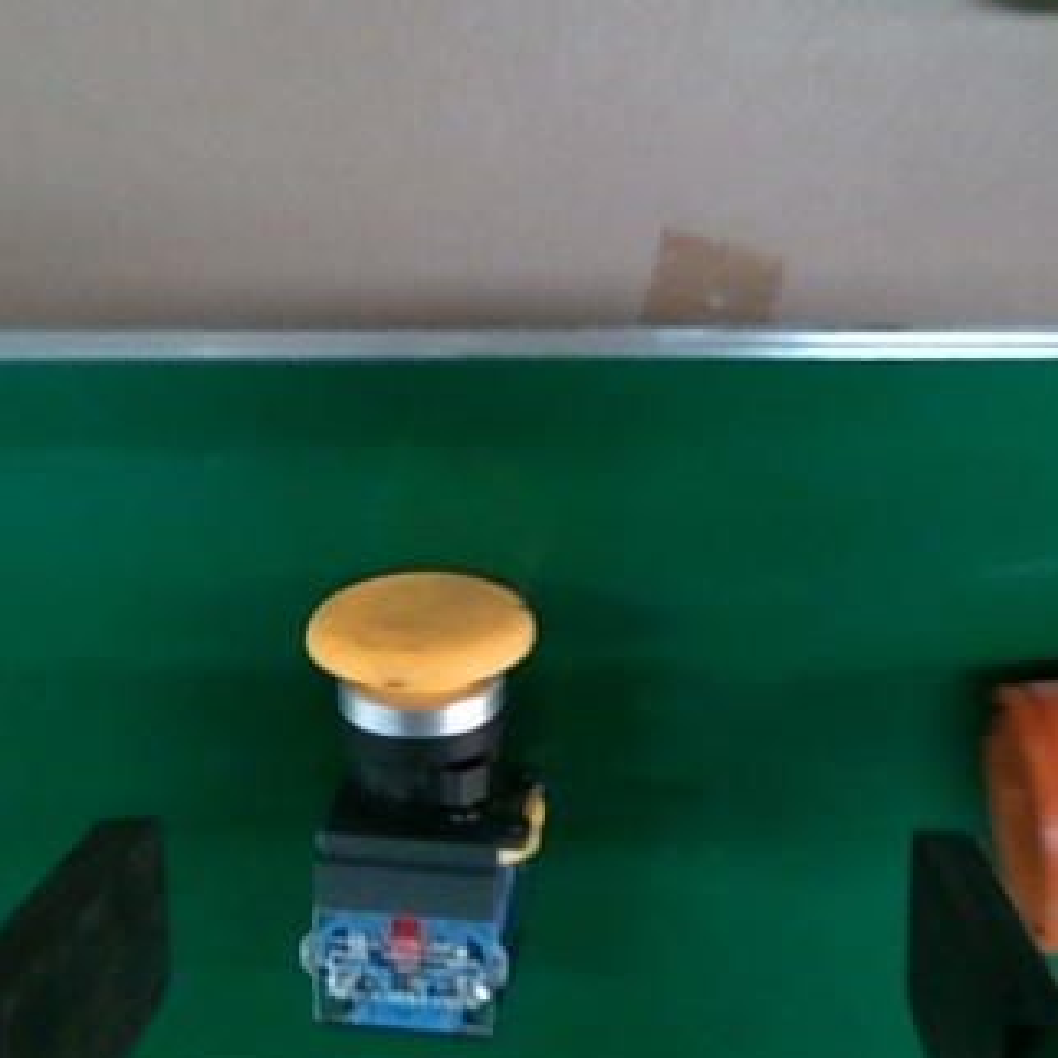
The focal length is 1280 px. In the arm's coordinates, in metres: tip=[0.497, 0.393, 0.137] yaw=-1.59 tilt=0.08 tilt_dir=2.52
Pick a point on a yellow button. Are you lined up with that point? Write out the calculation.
Yellow button: at (422, 639)
Spot straight below the gripper: (587, 654)
Error right in the picture ~ -0.026 m
Error up in the picture ~ 0.010 m
Picture right, in the arm's axes = (cos(yaw), sin(yaw)) = (cos(-1.59), sin(-1.59)) = (-0.019, -1.000)
Picture up, in the arm's axes = (-sin(yaw), cos(yaw)) = (1.000, -0.019)
Move = error right * picture right + error up * picture up = -0.026 * (-0.019, -1.000) + 0.010 * (1.000, -0.019) = (0.010, 0.026) m
Goal = tip + move = (0.497, 0.393) + (0.010, 0.026) = (0.507, 0.419) m
Distance to move = sqrt(0.010**2 + 0.026**2) = 0.028 m
Lined up (within 0.02 m)? 0.028 >= 0.02, so no
